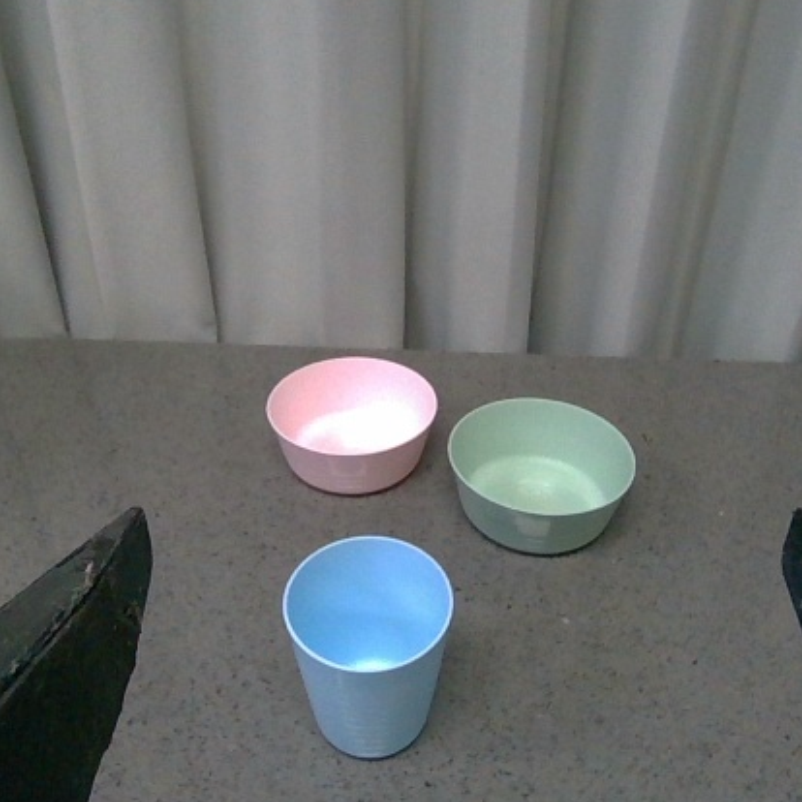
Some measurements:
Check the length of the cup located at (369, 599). Measured end to end, the cup located at (369, 599) is approximately 10.0 cm.
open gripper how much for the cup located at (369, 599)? The width across the cup located at (369, 599) works out to 7.0 cm.
